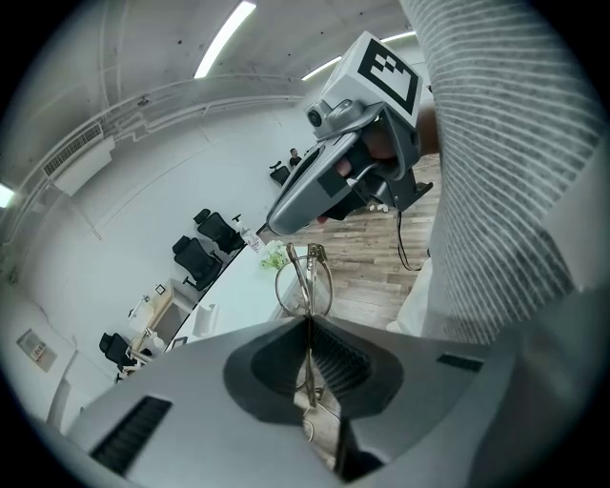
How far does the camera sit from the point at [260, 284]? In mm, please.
598

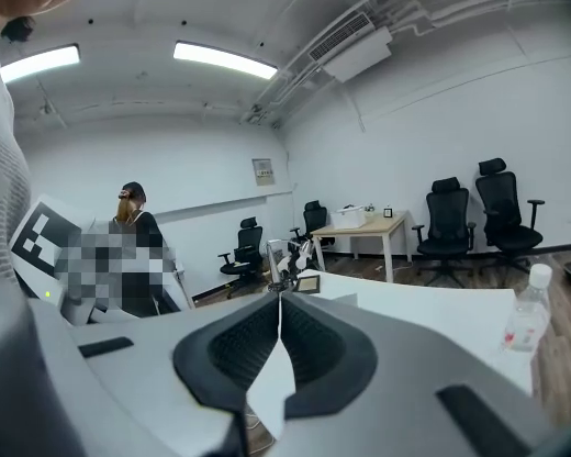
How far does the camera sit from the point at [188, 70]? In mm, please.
1459

